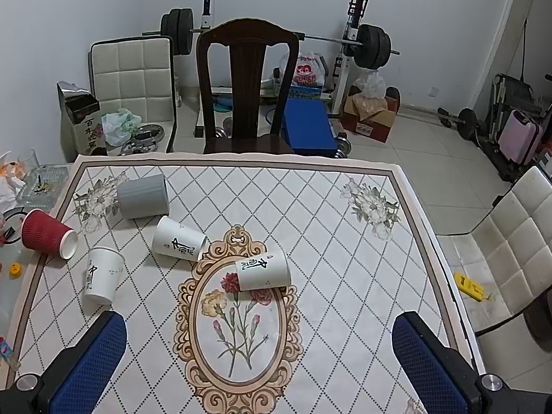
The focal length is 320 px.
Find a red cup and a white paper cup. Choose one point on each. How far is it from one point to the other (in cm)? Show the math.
Red cup: at (44, 233), depth ≈ 52.9 cm
White paper cup: at (177, 241), depth ≈ 56.3 cm
Offset in the image plane ≈ 27.7 cm
Depth offset = 56.3 - 52.9 = 3.4 cm
Distance = sqrt(offset in the image plane^2 + depth offset^2) = sqrt(27.7^2 + 3.4^2) = 27.9 cm
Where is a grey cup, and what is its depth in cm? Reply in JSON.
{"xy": [139, 199], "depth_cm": 60.9}
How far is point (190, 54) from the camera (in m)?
2.021
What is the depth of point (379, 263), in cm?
63.5
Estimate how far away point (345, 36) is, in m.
1.920
